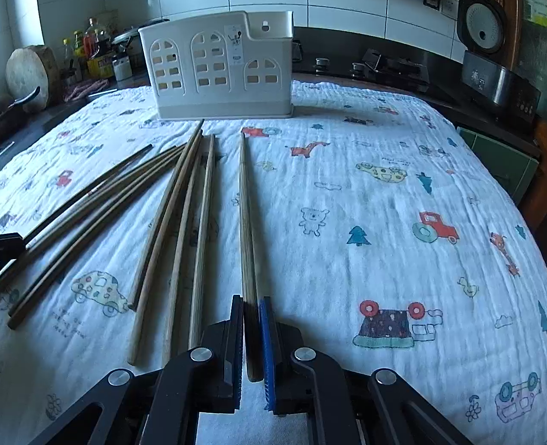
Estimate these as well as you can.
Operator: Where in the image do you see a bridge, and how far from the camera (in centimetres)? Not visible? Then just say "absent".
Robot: absent
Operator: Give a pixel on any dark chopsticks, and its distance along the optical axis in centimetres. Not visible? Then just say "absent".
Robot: [81, 211], 18 centimetres
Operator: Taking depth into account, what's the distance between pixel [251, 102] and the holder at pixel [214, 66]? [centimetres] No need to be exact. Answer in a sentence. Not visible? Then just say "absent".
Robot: The distance of pixel [251, 102] from the holder at pixel [214, 66] is about 7 centimetres.
